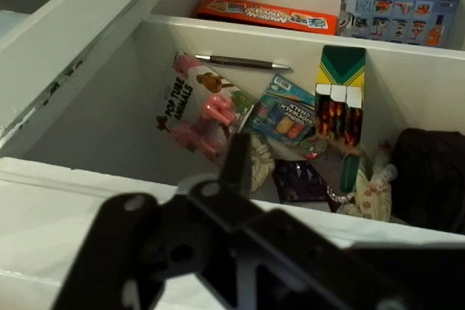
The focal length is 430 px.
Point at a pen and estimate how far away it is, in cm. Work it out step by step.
Location: (225, 61)
Endpoints: (196, 58), (289, 67)
Apparent size = √((289 − 196)² + (67 − 58)²) = 93 px
Physical size ≈ 13.7 cm
Distance = focal length × physical size / apparent size = 430 × 13.7 / 93 = 63.3 cm
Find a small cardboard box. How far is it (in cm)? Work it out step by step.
Location: (398, 7)
Endpoints: (341, 1), (454, 14)
Apparent size = √((454 − 341)² + (14 − 1)²) = 114 px
Physical size ≈ 19.9 cm
Distance = focal length × physical size / apparent size = 430 × 19.9 / 114 = 75.1 cm
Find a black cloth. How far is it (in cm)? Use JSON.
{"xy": [439, 203], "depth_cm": 59.6}
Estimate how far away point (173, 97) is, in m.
0.67
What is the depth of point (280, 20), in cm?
82.5
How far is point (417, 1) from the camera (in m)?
0.74
